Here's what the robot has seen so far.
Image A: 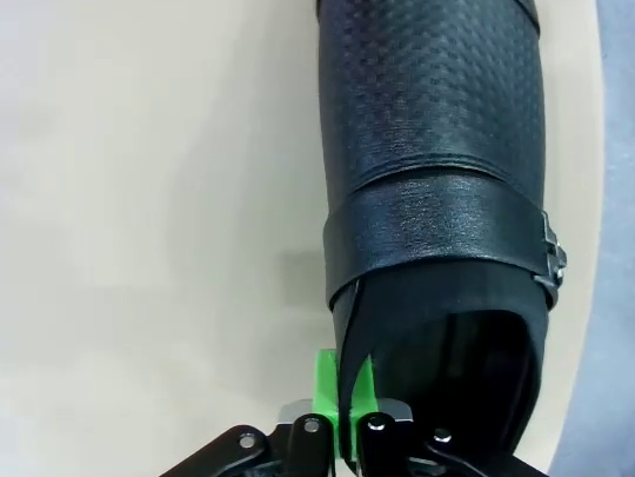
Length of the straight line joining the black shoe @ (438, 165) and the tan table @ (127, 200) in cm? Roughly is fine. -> around 15 cm
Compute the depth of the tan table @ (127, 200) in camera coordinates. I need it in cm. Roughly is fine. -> around 19 cm
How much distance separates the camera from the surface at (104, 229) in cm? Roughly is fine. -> around 20 cm
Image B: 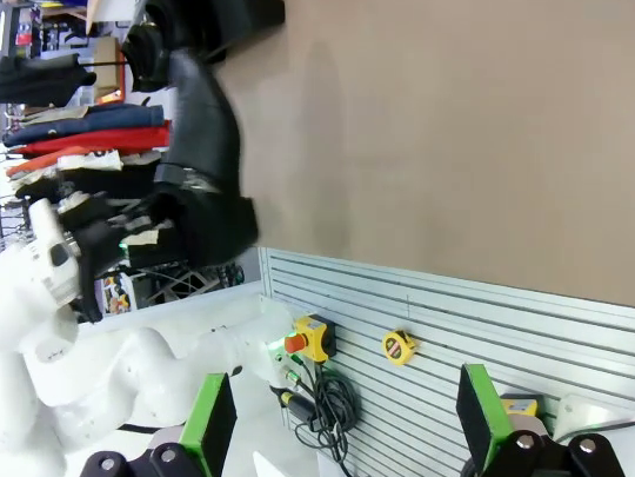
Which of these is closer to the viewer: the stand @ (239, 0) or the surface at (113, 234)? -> the surface at (113, 234)
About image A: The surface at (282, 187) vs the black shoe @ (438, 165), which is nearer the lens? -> the black shoe @ (438, 165)
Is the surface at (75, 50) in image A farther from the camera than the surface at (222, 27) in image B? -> no
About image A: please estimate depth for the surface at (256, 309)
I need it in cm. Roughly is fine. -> around 21 cm
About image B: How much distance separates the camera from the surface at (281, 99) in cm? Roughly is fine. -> around 66 cm
